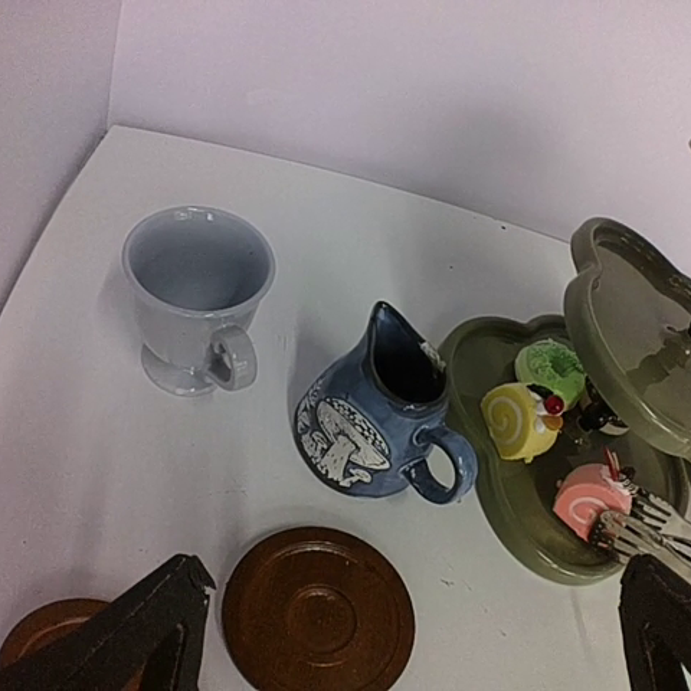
Relative distance to fingertips: is the pink roll at pixel (592,500) or the green cake closer? Reply in plain English.
=> From the fingertips, the nearer of the pink roll at pixel (592,500) and the green cake is the pink roll.
What is the Euclidean distance from the gripper fingertips to the blue jug in centimeters? Reply in plain English.
=> Distance from the claw tips to the blue jug is estimated at 17.5 cm.
What is the depth gap between the gripper fingertips and the yellow roll at pixel (518,418), along the approach direction only in centimeters? Reply in plain English.
=> The yellow roll at pixel (518,418) lies ahead of the gripper tips, along the gripper axis, by 23.4 cm.
Left or right of the claw is the yellow roll at pixel (518,418)? Reply in plain English.
=> Horizontally, the yellow roll at pixel (518,418) is offset from the gripper to the right.
